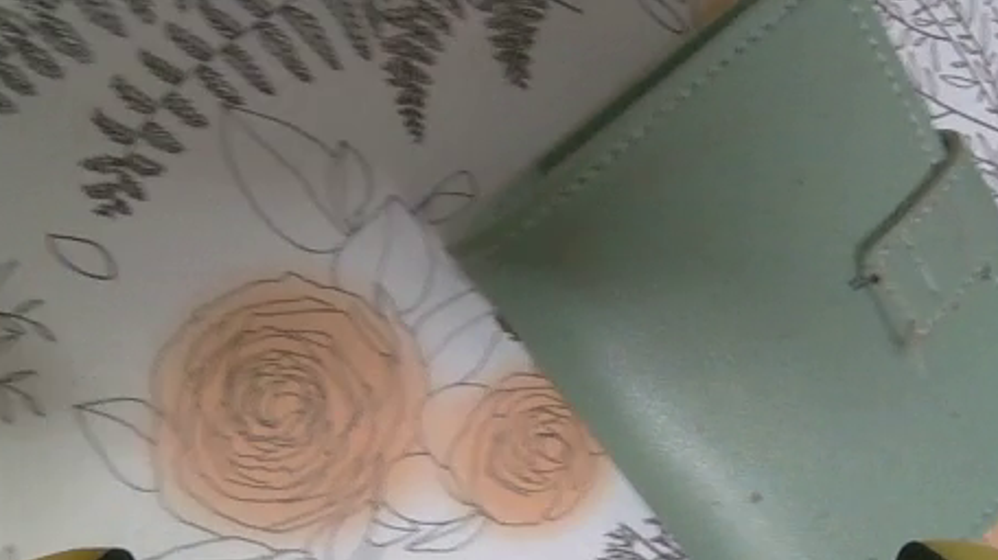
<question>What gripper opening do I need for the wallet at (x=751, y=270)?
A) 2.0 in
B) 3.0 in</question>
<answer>B)</answer>
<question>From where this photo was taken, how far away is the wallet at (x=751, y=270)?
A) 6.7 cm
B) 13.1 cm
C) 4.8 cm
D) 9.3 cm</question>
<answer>B)</answer>
